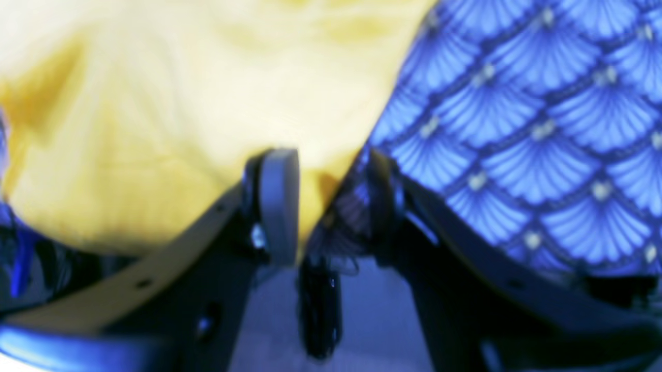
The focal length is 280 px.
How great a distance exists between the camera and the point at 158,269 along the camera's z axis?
6.1 centimetres

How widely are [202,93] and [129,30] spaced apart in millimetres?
57

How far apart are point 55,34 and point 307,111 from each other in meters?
0.14

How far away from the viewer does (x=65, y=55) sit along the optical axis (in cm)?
14.3

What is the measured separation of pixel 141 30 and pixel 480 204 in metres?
0.18

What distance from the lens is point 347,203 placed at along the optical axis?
12.4 centimetres

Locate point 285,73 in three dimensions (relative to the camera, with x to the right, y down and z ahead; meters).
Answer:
(-0.020, -0.050, 0.126)

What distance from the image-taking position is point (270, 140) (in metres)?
0.13

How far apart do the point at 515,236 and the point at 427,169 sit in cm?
4.5

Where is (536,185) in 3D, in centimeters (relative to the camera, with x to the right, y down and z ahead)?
(8.4, 0.0, 11.5)

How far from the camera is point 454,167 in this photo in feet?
0.40

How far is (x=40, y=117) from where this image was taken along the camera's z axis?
5.80 inches

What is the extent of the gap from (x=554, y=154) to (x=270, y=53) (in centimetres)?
12.7

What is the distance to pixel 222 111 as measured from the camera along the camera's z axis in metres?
0.13

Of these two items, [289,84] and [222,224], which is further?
[289,84]

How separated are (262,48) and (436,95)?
8.0 centimetres

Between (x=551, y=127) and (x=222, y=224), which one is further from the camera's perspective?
(x=551, y=127)

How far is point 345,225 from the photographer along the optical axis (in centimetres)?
12.6

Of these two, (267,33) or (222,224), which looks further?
(267,33)

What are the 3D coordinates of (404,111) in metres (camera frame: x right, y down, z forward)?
(0.033, -0.034, 0.127)

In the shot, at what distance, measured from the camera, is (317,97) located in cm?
12.4
